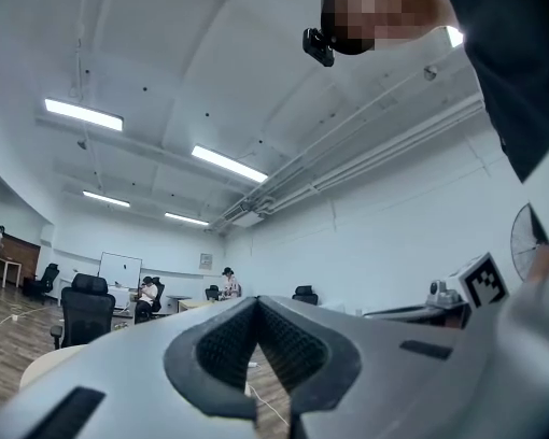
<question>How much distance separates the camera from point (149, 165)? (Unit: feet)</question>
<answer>9.4</answer>
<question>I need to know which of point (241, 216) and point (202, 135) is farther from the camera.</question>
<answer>point (241, 216)</answer>
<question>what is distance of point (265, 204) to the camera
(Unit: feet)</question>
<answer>11.9</answer>
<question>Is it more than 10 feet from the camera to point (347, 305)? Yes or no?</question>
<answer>No.</answer>
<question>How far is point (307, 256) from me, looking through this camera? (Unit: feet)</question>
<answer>10.4</answer>
